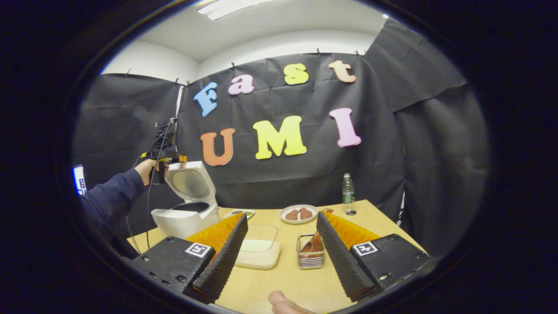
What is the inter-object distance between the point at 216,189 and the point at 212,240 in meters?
1.013

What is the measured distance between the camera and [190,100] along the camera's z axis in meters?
1.083

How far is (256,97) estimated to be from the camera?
1.004m

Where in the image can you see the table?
(287,271)

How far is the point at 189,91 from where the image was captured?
110.8 centimetres

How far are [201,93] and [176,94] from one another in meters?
0.280

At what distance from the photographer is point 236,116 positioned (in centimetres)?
100.2

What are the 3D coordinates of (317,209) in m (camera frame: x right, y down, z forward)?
(0.203, 0.306, 0.687)

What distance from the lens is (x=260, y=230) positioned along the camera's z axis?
558 mm

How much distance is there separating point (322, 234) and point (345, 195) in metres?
0.578

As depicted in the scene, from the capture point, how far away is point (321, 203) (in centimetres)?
87.3

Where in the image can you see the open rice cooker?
(185, 205)

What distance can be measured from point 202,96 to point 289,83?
0.836 meters

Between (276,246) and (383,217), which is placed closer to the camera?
(276,246)

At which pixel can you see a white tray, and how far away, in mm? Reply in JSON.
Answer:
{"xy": [260, 256], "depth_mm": 287}

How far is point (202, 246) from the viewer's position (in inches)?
2.58

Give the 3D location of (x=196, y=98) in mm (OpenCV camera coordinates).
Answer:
(-824, -685, 1087)

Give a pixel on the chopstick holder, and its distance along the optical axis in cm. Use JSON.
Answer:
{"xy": [311, 257], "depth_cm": 26.4}

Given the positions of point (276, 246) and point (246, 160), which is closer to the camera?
point (276, 246)

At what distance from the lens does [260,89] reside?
1014 millimetres

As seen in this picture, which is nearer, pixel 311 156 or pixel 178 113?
pixel 311 156
